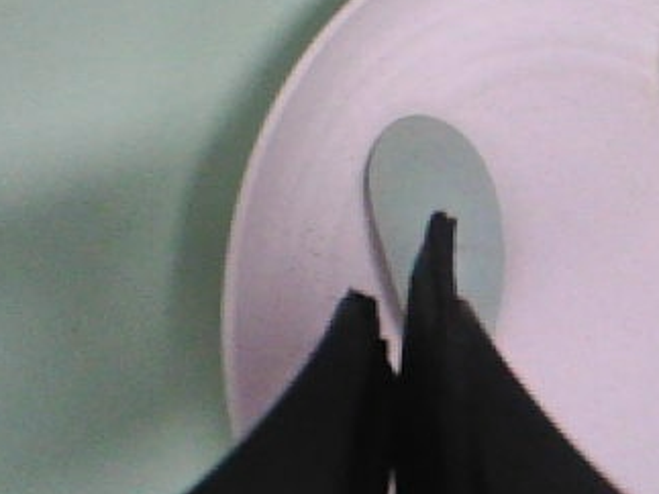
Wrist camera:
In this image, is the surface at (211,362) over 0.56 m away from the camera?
No
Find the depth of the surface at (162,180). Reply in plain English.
0.246 m, roughly.
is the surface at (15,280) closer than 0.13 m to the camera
No
